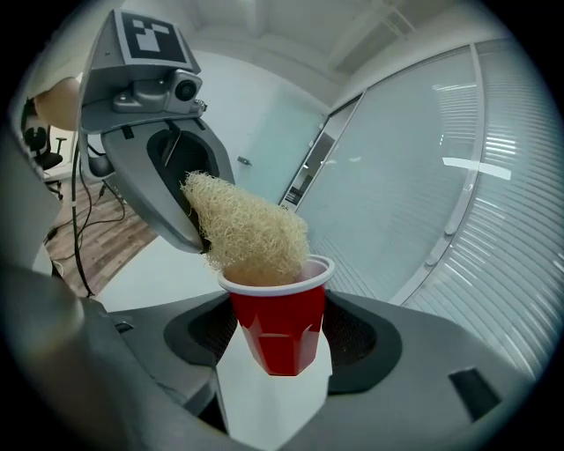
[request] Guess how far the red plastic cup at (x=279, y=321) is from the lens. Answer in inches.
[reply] The red plastic cup at (x=279, y=321) sits about 2.8 in away.
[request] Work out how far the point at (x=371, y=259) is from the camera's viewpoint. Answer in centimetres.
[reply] 42.6 cm from the camera.
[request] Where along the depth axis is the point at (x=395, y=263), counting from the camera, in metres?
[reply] Looks like 0.339 m.
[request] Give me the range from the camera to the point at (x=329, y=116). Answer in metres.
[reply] Somewhere near 1.700 m.
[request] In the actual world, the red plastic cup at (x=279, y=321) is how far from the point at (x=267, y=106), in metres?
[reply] Around 2.325 m.
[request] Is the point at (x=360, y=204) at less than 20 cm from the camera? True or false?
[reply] False.
